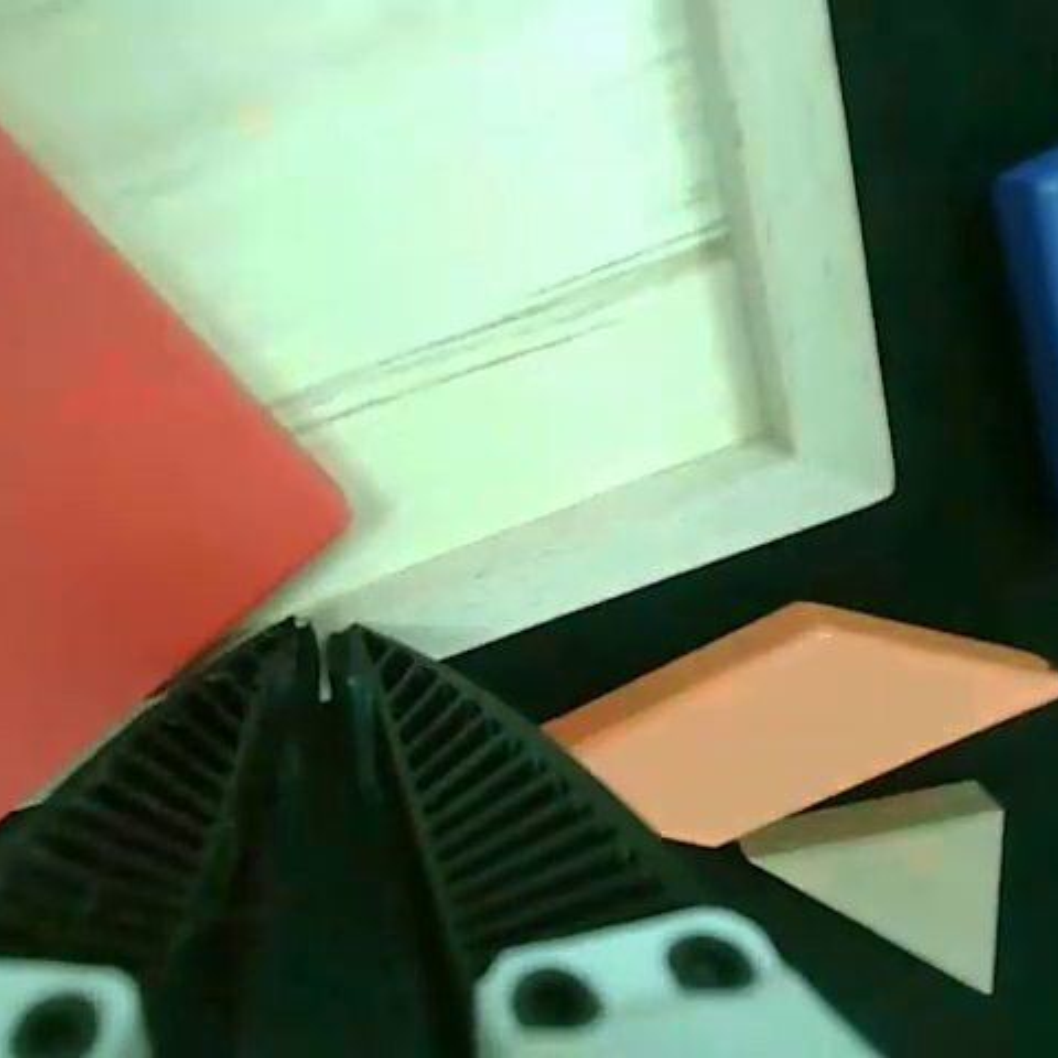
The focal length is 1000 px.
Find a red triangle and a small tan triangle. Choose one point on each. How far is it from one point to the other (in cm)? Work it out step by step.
Red triangle: pixel (40, 461), depth ≈ 11.1 cm
Small tan triangle: pixel (898, 871), depth ≈ 14.3 cm
Difference across the image ≈ 12.4 cm
Depth difference = 14.3 - 11.1 = 3.2 cm
Distance = √(difference across the image² + depth difference²) = √(12.4² + 3.2²) = 12.8 cm
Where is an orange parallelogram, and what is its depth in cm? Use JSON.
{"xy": [792, 702], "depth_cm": 12.6}
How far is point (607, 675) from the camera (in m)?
0.13
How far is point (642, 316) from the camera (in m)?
0.11
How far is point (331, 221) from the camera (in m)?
0.11
